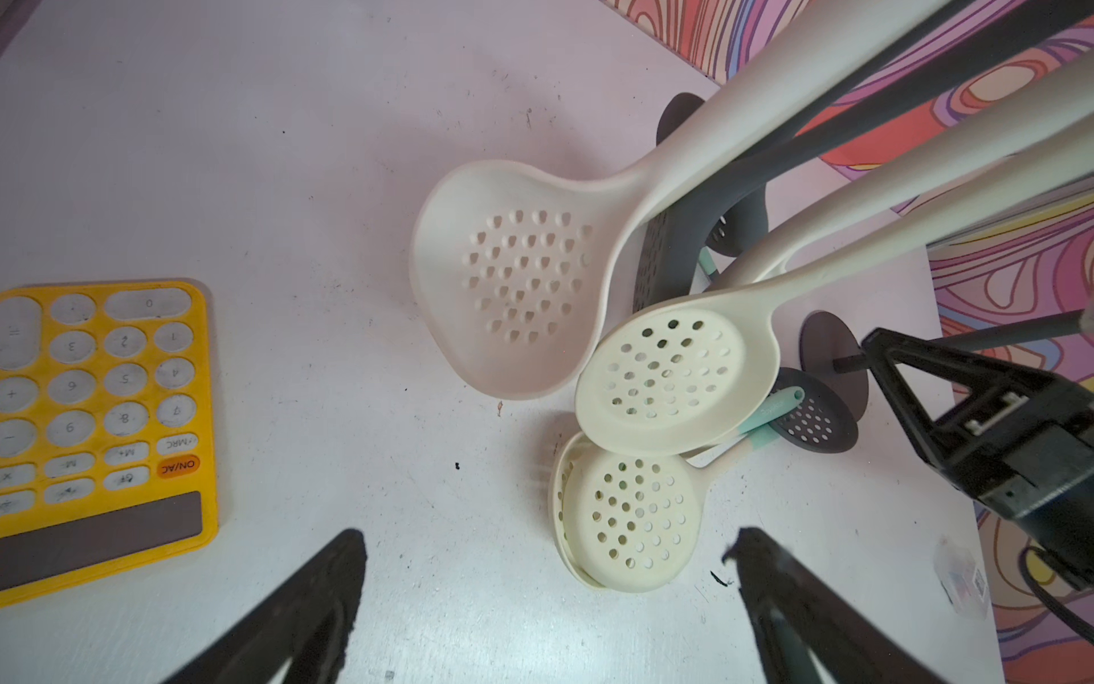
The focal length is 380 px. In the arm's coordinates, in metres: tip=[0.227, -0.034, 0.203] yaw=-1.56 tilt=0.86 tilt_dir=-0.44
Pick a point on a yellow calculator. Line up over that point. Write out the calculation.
Yellow calculator: pixel (108, 473)
Going straight down, the gripper lands at: (422, 491)
Gap right in the image: about -0.152 m
Gap up in the image: about 0.015 m
Image right, in the arm's axes = (cos(yaw), sin(yaw)) = (cos(-1.56), sin(-1.56)) = (0.011, -1.000)
Image up, in the arm's axes = (-sin(yaw), cos(yaw)) = (1.000, 0.011)
Move = gap right * image right + gap up * image up = -0.152 * (0.011, -1.000) + 0.015 * (1.000, 0.011) = (0.013, 0.152) m
New position = tip + move = (0.227, -0.034) + (0.013, 0.152) = (0.240, 0.118) m
Distance to move = sqrt(0.013^2 + 0.152^2) = 0.153 m
Lined up before the move (within 0.02 m)? 0.153 >= 0.02, so no
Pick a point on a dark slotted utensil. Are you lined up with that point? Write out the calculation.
Dark slotted utensil: pixel (818, 426)
Going straight down, the gripper lands at: (422, 491)
Gap right in the image: about 0.396 m
Gap up in the image: about 0.047 m
Image right, in the arm's axes = (cos(yaw), sin(yaw)) = (cos(-1.56), sin(-1.56)) = (0.011, -1.000)
Image up, in the arm's axes = (-sin(yaw), cos(yaw)) = (1.000, 0.011)
Move = gap right * image right + gap up * image up = 0.396 * (0.011, -1.000) + 0.047 * (1.000, 0.011) = (0.051, -0.395) m
New position = tip + move = (0.227, -0.034) + (0.051, -0.395) = (0.278, -0.429) m
Distance to move = sqrt(0.051^2 + (-0.395)^2) = 0.398 m
Lined up (within 0.02 m)? 0.398 >= 0.02, so no
